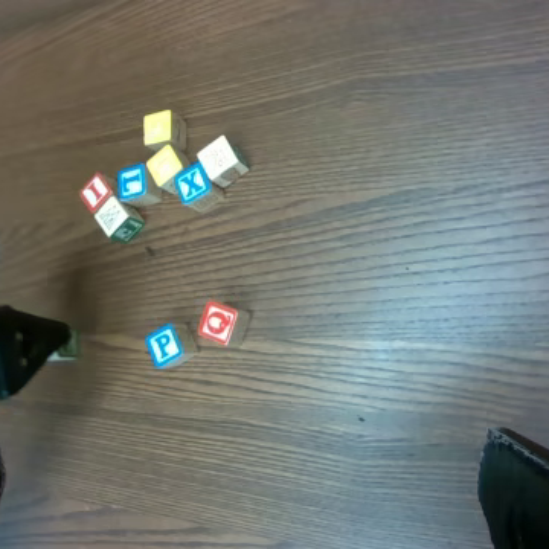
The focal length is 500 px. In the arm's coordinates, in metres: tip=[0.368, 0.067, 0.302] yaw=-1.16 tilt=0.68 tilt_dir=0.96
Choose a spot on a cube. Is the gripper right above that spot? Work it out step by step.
Cube: at (118, 220)
Where the gripper would land: (396, 369)
Offset right in the image ≈ -0.244 m
Offset up in the image ≈ 0.133 m
Image right, in the arm's axes = (cos(yaw), sin(yaw)) = (cos(-1.16), sin(-1.16)) = (0.399, -0.917)
Image up, in the arm's axes = (-sin(yaw), cos(yaw)) = (0.917, 0.399)
Move = offset right × image right + offset up × image up = -0.244 × (0.399, -0.917) + 0.133 × (0.917, 0.399) = (0.025, 0.277) m
New position = tip + move = (0.368, 0.067) + (0.025, 0.277) = (0.393, 0.344) m
Distance to move = √(0.025² + 0.277²) = 0.278 m
Lined up (within 0.02 m)? 0.278 ≥ 0.02, so no
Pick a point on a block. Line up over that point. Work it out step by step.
Block: at (173, 348)
Where the gripper would land: (396, 369)
Offset right in the image ≈ -0.180 m
Offset up in the image ≈ 0.014 m
Image right, in the arm's axes = (cos(yaw), sin(yaw)) = (cos(-1.16), sin(-1.16)) = (0.399, -0.917)
Image up, in the arm's axes = (-sin(yaw), cos(yaw)) = (0.917, 0.399)
Move = offset right × image right + offset up × image up = -0.180 × (0.399, -0.917) + 0.014 × (0.917, 0.399) = (-0.059, 0.171) m
New position = tip + move = (0.368, 0.067) + (-0.059, 0.171) = (0.309, 0.238) m
Distance to move = √((-0.059)² + 0.171²) = 0.181 m
Lined up to begin with (within 0.02 m)? 0.181 ≥ 0.02, so no
